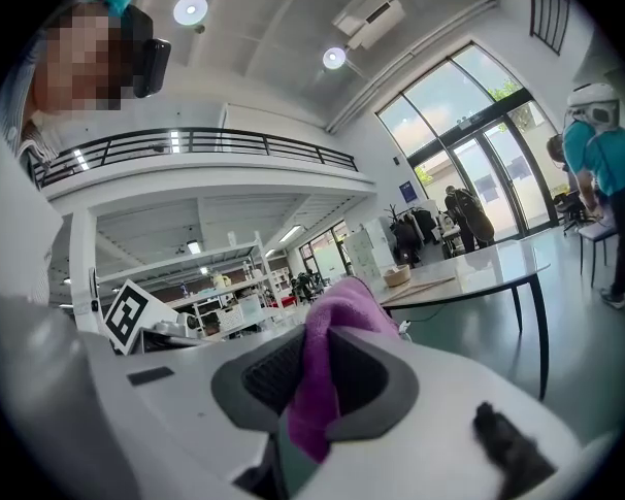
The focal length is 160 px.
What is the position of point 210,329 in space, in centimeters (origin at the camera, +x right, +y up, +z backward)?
(-106.6, -82.6, -137.0)

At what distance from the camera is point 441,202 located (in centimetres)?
291.2

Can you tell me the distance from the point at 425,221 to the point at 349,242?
2.141 metres

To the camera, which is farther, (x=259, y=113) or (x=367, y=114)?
(x=367, y=114)

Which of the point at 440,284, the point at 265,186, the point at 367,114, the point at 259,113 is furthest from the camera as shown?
the point at 367,114

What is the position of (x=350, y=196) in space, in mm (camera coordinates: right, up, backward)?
(1110, 1594, -4406)

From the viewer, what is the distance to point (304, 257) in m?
5.999

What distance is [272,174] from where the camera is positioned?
87.84 inches

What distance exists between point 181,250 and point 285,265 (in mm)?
3626

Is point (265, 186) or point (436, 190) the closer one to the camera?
point (265, 186)

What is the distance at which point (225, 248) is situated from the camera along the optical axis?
5.518 ft

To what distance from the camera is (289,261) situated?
6.163m

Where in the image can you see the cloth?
(340, 307)

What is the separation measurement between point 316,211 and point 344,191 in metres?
1.497

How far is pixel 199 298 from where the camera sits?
138.9cm

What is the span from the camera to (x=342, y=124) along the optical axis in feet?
12.845

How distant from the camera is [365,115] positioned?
353.8 cm

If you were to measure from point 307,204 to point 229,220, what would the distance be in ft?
6.387
